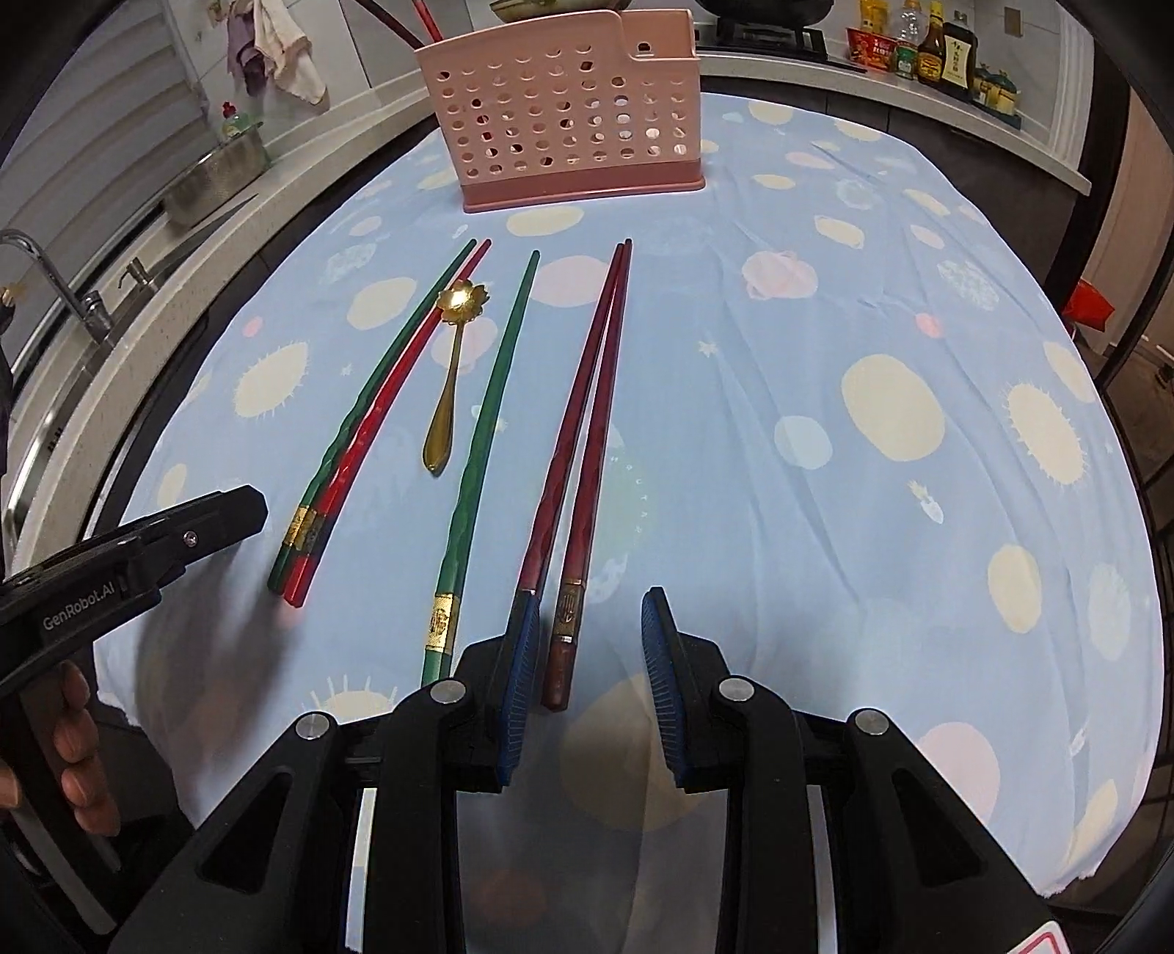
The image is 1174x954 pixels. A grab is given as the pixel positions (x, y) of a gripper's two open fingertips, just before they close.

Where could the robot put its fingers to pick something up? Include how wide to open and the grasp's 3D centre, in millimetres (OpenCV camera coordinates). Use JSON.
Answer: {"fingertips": [[425, 301], [500, 307]], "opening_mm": 52, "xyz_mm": [-69, -102, 221]}

